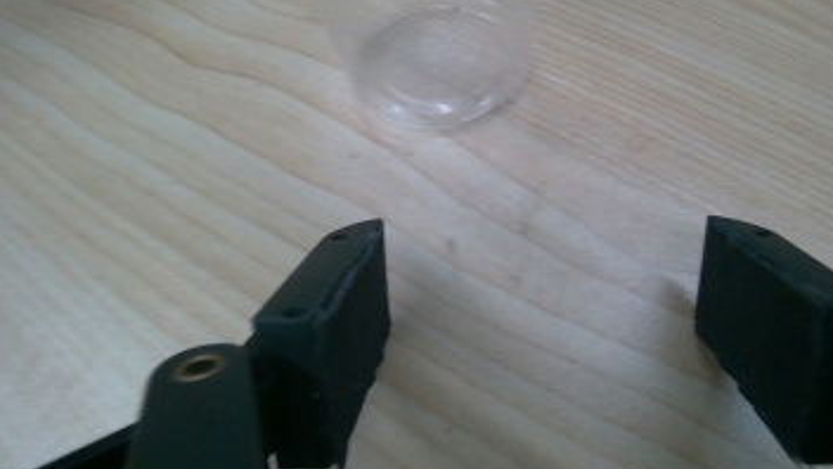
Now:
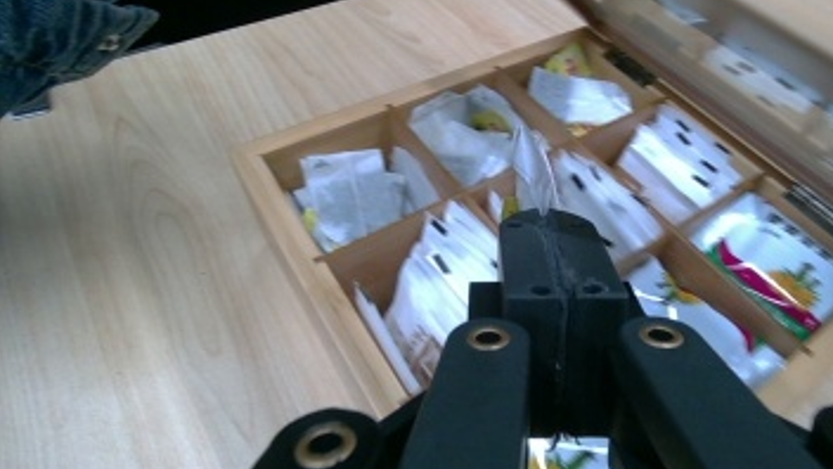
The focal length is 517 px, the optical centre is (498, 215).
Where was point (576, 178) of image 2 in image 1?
out of view
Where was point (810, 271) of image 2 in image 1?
out of view
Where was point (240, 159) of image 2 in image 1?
out of view
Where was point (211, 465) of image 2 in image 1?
out of view
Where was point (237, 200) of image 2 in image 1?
out of view
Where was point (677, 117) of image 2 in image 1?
out of view
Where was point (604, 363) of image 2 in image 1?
on the gripper
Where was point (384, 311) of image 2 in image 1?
out of view
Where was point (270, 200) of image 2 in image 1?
out of view
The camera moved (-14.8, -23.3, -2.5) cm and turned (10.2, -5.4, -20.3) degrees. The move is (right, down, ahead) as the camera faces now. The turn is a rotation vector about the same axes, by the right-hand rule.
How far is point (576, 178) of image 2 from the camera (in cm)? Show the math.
Match in image 1: out of view, so can't triangulate
Estimated depth ≈ 24.5 cm
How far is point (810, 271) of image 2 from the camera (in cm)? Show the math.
Match in image 1: out of view, so can't triangulate
Estimated depth ≈ 23.0 cm
